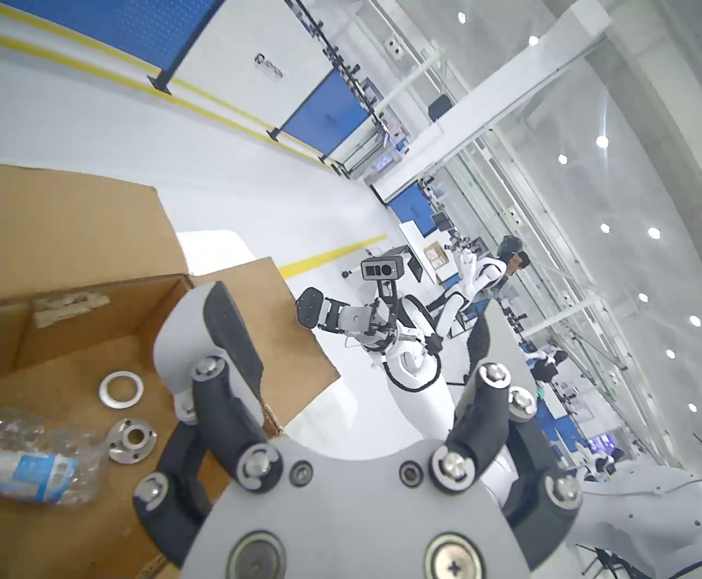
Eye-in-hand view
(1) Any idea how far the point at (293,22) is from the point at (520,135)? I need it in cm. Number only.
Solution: 671.0
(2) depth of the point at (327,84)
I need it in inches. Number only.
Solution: 111.4
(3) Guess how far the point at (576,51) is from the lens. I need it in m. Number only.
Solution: 4.400
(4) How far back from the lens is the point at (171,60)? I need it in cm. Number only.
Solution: 169.5
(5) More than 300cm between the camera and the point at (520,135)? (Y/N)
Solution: Y
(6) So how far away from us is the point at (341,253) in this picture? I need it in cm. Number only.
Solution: 299.4
